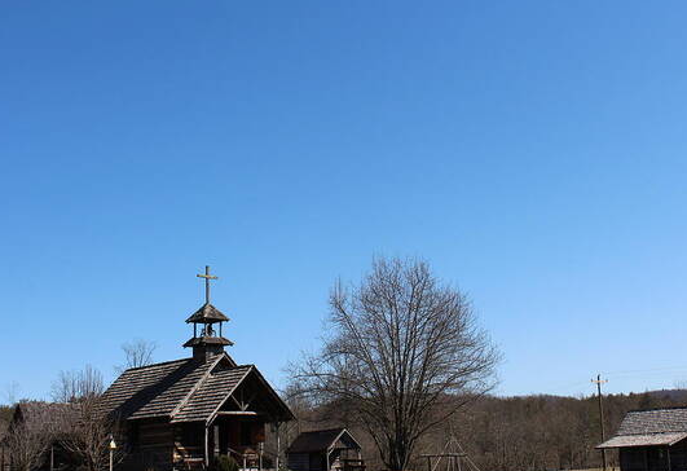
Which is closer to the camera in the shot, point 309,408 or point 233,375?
point 233,375

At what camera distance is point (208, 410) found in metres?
40.8

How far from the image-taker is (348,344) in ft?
166

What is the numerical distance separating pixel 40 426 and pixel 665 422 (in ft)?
142

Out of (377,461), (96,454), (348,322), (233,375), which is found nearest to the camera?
(96,454)

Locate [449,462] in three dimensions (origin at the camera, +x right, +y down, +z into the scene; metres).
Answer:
(8.93, 19.13, 68.51)

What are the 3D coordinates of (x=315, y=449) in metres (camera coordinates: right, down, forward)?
(-2.22, 16.75, 63.77)

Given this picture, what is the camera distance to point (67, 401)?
145ft

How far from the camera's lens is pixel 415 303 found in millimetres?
50963

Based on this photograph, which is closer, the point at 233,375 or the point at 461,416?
the point at 233,375

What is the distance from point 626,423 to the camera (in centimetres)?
6289

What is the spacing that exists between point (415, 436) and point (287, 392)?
871cm

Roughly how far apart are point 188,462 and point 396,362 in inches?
579

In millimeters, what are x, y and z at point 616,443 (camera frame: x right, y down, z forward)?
(20032, 15259, 59569)

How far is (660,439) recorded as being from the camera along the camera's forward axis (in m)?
57.4

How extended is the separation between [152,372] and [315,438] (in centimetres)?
1898

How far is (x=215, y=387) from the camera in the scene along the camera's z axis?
42.9 metres

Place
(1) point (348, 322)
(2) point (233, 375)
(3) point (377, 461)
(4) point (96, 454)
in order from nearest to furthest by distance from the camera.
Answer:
(4) point (96, 454)
(2) point (233, 375)
(1) point (348, 322)
(3) point (377, 461)

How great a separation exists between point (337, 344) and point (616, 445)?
23.1 meters

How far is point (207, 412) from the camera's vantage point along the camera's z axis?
133 ft

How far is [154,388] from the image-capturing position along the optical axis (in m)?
47.9

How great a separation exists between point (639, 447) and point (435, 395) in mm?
18666
